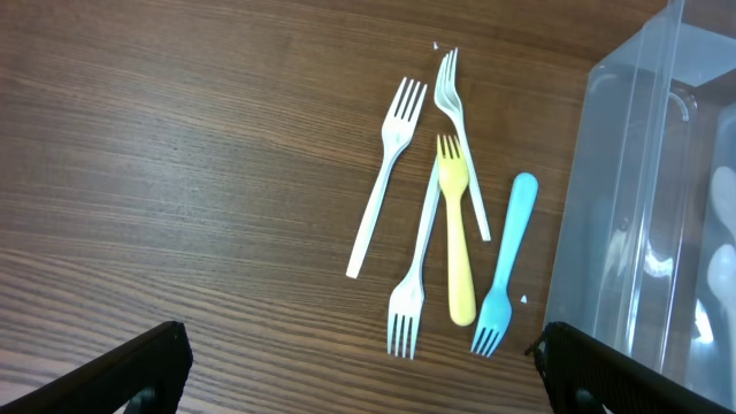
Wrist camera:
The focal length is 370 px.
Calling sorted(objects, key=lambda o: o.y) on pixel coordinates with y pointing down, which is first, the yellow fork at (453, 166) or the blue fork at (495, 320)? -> the yellow fork
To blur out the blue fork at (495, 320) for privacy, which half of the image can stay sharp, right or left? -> left
